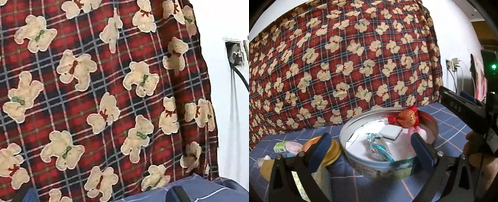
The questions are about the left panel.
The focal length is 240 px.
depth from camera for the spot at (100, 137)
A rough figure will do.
42 centimetres
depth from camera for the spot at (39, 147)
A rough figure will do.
38 centimetres
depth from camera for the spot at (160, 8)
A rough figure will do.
49 centimetres
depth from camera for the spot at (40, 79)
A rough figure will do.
39 centimetres
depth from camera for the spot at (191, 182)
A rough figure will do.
45 centimetres
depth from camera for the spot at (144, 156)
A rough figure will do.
46 centimetres
